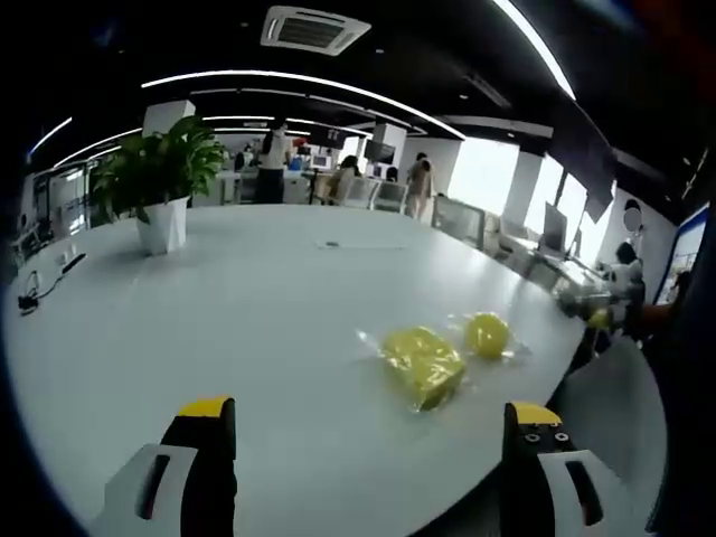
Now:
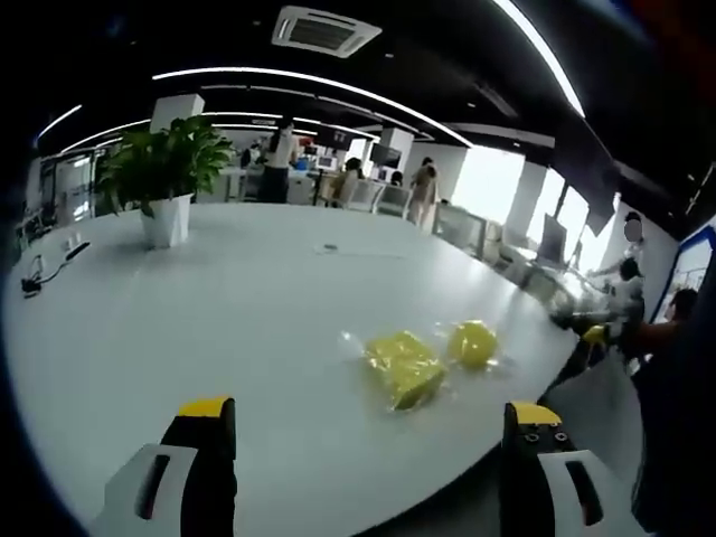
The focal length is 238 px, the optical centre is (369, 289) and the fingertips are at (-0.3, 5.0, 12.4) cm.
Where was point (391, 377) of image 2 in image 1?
[412, 376]
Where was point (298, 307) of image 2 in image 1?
[304, 306]
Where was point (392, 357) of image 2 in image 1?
[410, 354]
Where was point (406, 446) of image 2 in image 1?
[432, 446]
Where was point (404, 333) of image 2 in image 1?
[420, 329]
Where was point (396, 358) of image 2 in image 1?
[415, 355]
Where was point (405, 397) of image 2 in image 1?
[429, 397]
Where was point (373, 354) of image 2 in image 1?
[391, 352]
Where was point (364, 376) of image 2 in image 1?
[382, 375]
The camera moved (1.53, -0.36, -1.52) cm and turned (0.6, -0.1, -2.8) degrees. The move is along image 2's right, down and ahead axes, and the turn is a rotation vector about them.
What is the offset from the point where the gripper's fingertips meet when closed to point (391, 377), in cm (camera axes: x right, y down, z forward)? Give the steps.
Match in image 1: (412, 376)
Lens distortion: too large to triangulate
Estimated depth: about 25.4 cm
Right of the camera: about 2.4 cm
Down from the camera: about 9.9 cm
Offset = (right, down, depth) - fingertips = (2.4, 9.9, 25.4) - (-0.3, 5.0, 12.4) = (2.7, 4.9, 13.0) cm
Would closing now pinch that exact spot? no
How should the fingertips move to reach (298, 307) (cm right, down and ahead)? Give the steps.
Match in image 1: (304, 306)
Lens distortion: small
With the camera's turn undone = (304, 306) rotated by (-0.6, 0.1, 2.8) degrees = (304, 305)
Parallax in x = 304 - 298 = 6 px, too small to triangulate
Estimated depth: about 36.4 cm
Right of the camera: about -11.4 cm
Down from the camera: about 2.8 cm
Offset = (right, down, depth) - fingertips = (-11.4, 2.8, 36.4) - (-0.3, 5.0, 12.4) = (-11.1, -2.2, 24.0) cm
Would closing now pinch that exact spot? no
